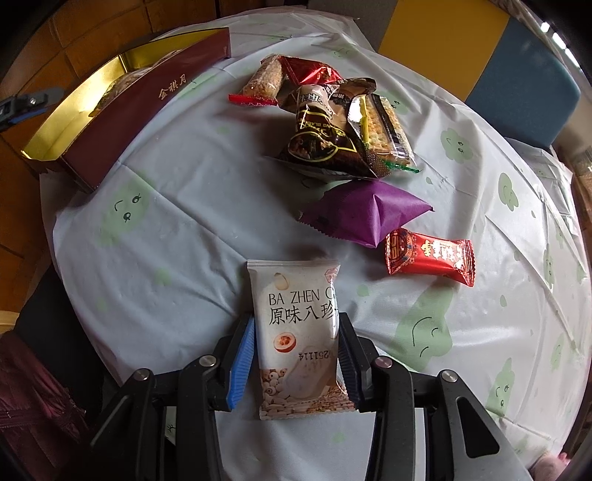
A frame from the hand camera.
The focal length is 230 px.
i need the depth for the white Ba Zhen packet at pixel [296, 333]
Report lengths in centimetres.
10.7
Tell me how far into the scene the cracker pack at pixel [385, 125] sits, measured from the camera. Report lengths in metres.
0.159
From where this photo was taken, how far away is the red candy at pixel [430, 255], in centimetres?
12.7
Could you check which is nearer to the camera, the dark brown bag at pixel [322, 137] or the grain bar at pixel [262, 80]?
dark brown bag
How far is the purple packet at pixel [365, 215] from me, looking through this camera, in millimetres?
107
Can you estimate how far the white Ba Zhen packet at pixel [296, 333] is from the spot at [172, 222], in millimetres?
105
